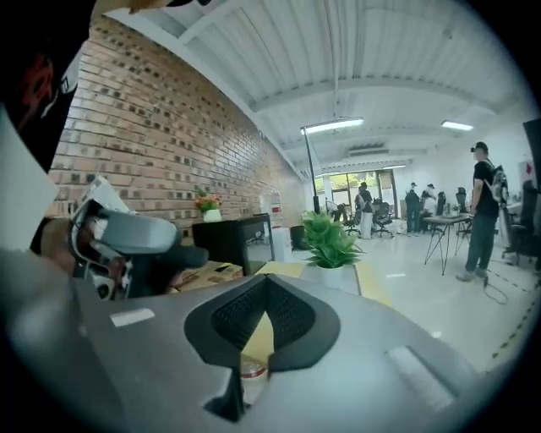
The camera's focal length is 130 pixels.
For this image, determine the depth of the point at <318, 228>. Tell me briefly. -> Depth: 410 millimetres.
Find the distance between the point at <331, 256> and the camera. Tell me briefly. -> Looks like 395 millimetres.
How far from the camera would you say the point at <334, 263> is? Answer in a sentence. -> The depth is 393 millimetres.
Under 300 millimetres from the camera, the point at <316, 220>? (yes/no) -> No
